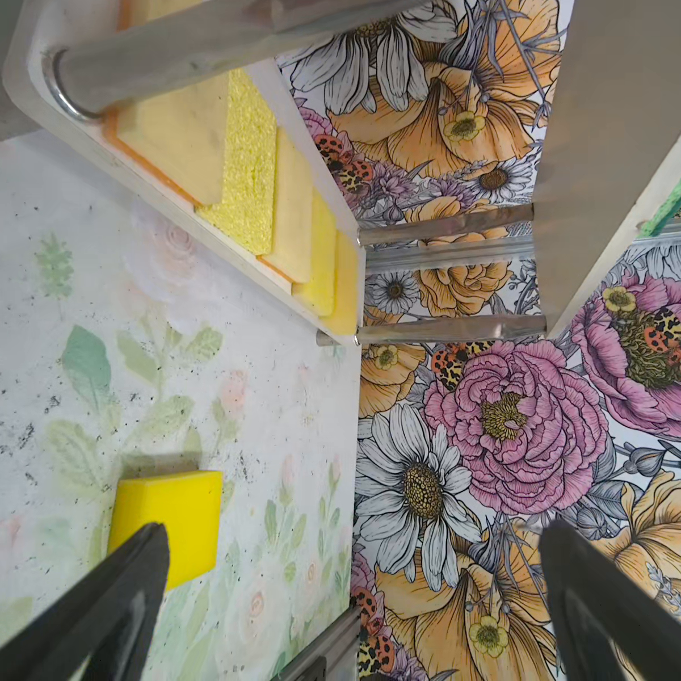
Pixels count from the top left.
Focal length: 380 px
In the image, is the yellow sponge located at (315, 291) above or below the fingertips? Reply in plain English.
In the image, the yellow sponge located at (315, 291) is above the fingertips.
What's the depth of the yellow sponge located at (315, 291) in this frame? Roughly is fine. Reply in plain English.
About 40 cm.
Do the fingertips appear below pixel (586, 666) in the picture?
No.
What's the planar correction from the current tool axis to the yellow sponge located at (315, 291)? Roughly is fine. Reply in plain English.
It's 5 cm to the left and 6 cm down in the gripper's frame.
